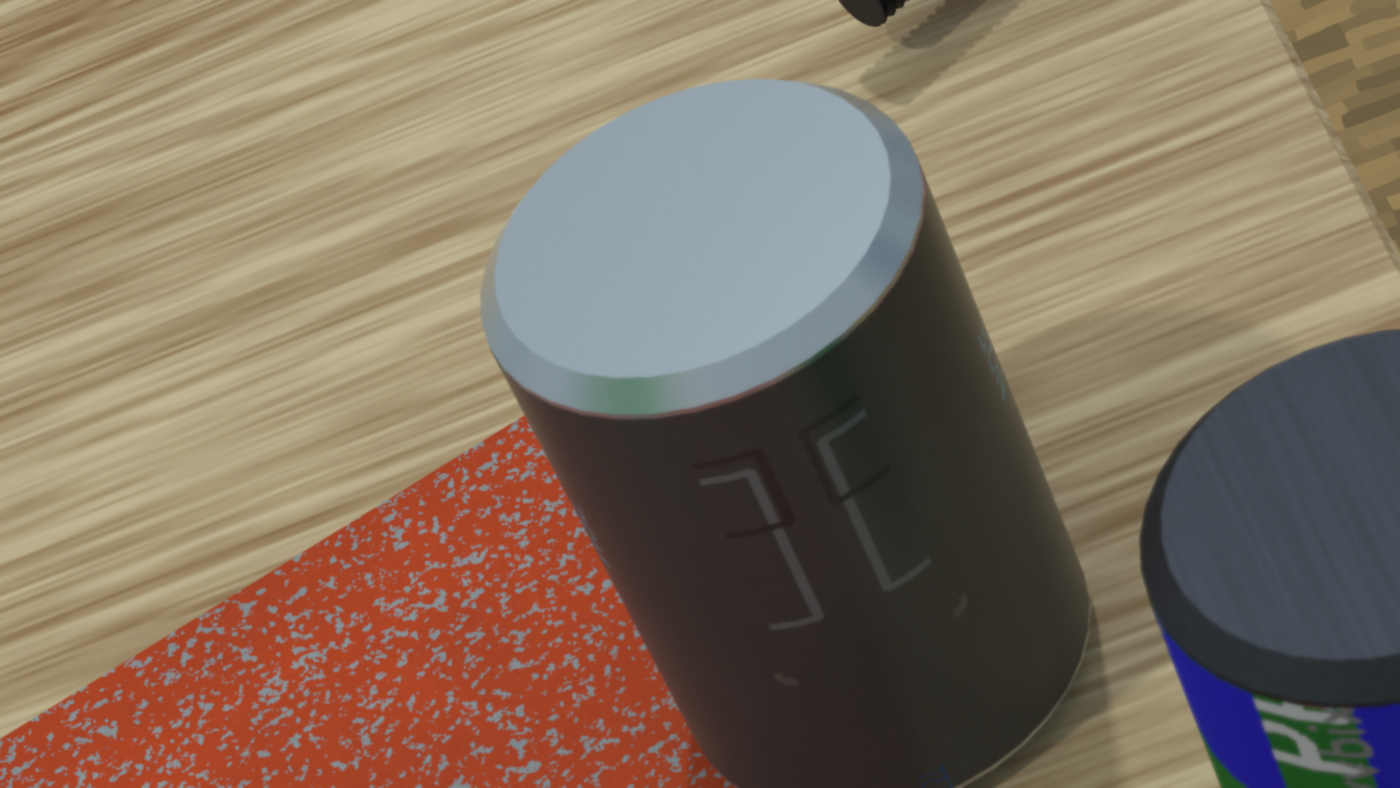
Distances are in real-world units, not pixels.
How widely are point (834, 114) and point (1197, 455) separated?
0.383ft

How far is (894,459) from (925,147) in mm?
181

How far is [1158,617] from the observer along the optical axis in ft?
1.729

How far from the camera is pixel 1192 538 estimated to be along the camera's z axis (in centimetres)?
52.8

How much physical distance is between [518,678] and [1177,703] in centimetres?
12.7

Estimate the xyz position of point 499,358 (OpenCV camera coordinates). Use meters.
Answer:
(-0.032, -0.006, 0.623)

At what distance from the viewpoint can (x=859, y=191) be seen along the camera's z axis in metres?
0.617

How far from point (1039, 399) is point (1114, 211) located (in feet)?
0.160

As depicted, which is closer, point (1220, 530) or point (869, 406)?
point (1220, 530)

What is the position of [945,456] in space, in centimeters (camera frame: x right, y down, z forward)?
(3.9, 1.0, 62.9)

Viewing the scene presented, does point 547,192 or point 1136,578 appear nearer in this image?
point 547,192

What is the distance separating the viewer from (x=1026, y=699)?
0.665 metres

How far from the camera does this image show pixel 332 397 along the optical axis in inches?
31.40

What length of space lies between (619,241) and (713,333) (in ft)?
0.100

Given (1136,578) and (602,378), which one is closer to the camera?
(602,378)

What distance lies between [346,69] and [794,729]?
0.878ft

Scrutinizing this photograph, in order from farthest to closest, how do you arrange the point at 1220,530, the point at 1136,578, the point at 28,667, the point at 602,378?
the point at 28,667, the point at 1136,578, the point at 602,378, the point at 1220,530

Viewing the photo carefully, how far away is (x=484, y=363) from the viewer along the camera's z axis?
790 mm

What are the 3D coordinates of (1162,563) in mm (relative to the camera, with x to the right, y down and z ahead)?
(62, 23, 528)

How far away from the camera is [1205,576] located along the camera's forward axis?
0.523 m

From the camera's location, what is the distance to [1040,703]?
26.32 inches

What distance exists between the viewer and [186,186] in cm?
86.2

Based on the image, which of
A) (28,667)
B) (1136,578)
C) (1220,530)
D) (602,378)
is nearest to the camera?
(1220,530)
